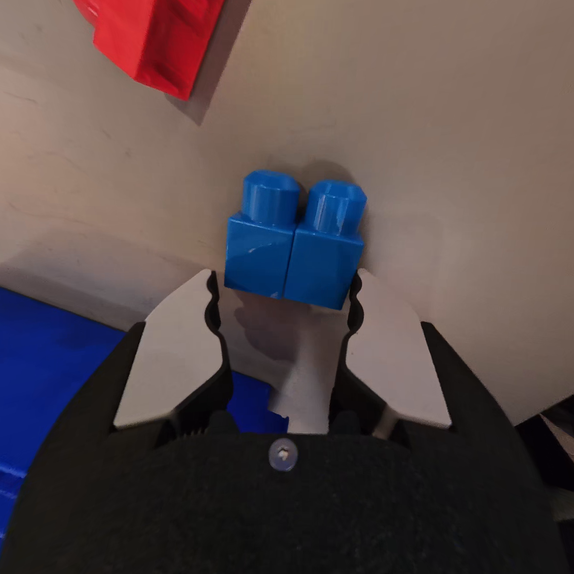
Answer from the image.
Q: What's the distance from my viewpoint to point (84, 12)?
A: 89 mm
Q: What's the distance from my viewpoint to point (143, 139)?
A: 128 mm
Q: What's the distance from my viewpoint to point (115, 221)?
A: 155 mm
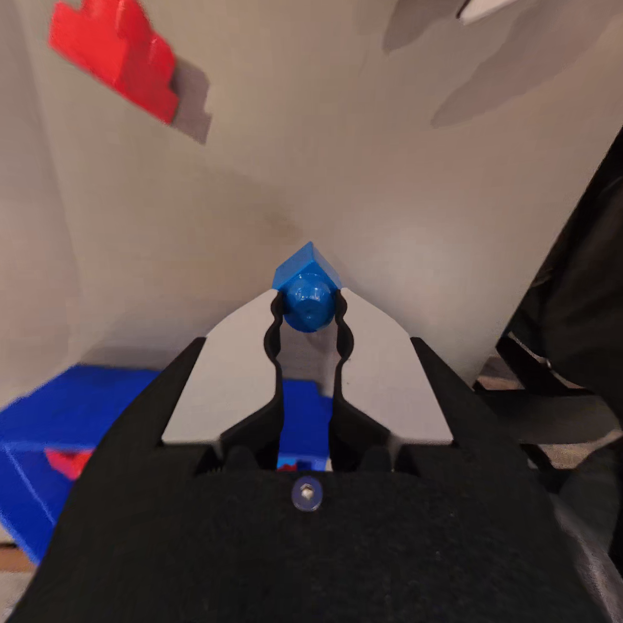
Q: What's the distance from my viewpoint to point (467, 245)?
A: 234 mm
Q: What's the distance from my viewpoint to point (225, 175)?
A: 205 mm
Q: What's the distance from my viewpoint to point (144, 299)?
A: 251 mm
